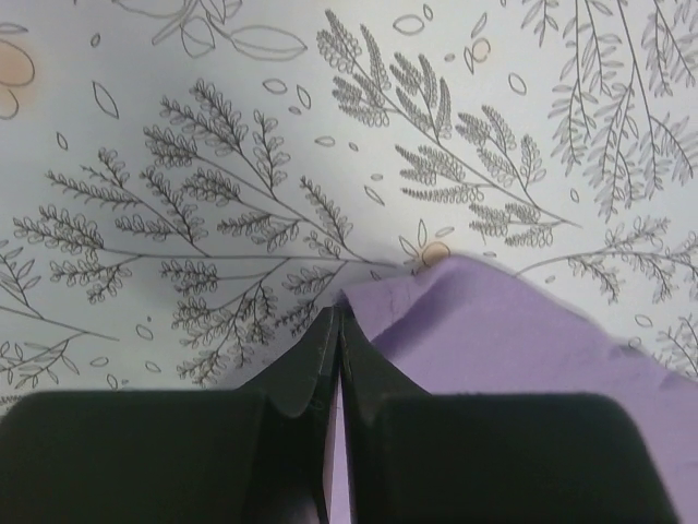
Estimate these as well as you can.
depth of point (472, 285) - 15.9 centimetres.
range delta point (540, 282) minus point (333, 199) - 2.7 centimetres.
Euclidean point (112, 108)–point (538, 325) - 16.8 centimetres.
